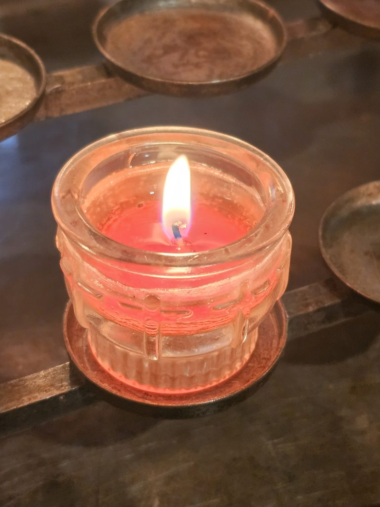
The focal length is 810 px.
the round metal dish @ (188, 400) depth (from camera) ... 22.5 cm.
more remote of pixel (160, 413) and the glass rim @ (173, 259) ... Pixel (160, 413).
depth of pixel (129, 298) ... 20.3 cm.
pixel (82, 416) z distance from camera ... 27.9 cm.
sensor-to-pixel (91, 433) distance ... 27.3 cm.
